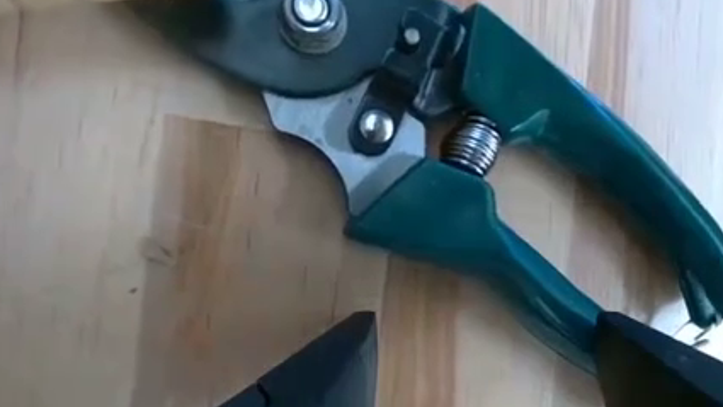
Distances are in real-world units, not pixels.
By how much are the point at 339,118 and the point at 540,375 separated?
71 mm

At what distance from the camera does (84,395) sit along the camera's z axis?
9.7 centimetres

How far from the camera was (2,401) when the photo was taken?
94mm

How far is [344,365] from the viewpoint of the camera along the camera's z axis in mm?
81

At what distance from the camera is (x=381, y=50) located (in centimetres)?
10.2

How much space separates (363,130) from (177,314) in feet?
0.15

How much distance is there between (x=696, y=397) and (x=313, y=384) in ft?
0.17

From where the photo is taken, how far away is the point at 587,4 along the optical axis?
124 mm

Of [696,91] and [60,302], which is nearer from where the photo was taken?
[60,302]

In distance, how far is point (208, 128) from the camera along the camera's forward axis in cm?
10.3

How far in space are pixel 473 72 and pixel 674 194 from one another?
52 mm

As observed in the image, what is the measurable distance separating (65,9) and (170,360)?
6.0 cm

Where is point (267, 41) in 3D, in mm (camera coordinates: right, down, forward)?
(-15, -28, 100)

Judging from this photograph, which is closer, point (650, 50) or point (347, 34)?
point (347, 34)

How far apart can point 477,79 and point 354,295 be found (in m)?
0.05

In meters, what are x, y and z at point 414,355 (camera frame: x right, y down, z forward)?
(0.011, 0.031, 0.111)

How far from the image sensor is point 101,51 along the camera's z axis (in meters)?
0.10

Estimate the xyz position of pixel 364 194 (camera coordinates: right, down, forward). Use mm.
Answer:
(1, -1, 102)

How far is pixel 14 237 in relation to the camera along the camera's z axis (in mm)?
95

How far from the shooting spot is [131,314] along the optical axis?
0.324 ft
